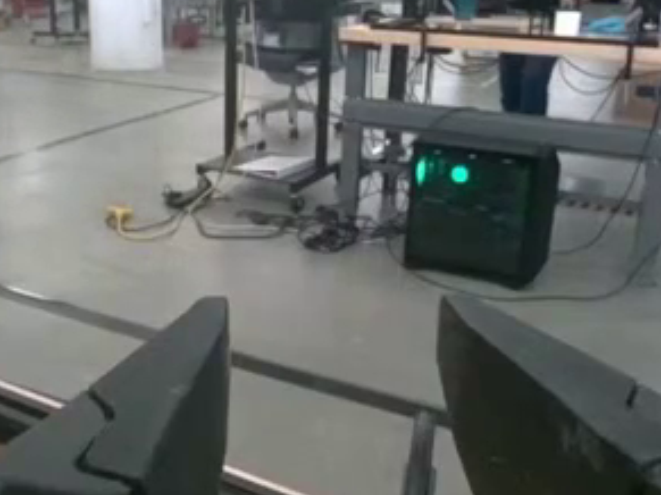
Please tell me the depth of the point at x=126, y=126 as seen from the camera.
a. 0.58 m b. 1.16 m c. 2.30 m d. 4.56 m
d.
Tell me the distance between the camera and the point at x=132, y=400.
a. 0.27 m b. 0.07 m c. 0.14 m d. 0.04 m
b.
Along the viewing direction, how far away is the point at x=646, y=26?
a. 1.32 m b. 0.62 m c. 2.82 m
c.
